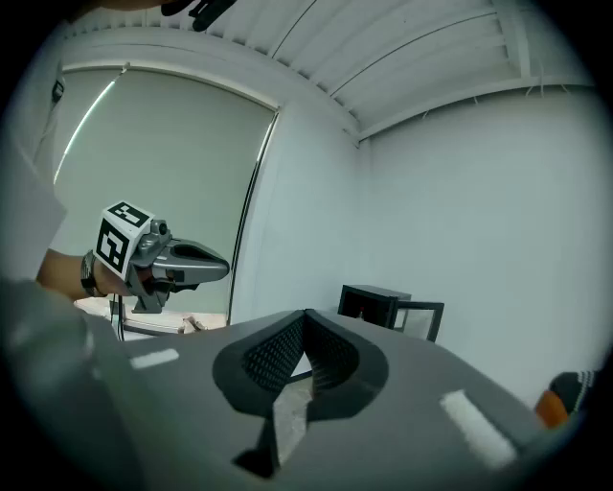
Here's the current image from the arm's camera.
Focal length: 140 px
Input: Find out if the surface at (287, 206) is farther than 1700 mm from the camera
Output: no
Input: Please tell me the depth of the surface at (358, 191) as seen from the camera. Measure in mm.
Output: 1527
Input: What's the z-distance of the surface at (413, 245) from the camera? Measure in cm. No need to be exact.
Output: 102
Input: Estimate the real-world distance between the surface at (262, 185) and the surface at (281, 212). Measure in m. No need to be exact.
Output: 0.23
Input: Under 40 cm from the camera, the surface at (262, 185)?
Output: no
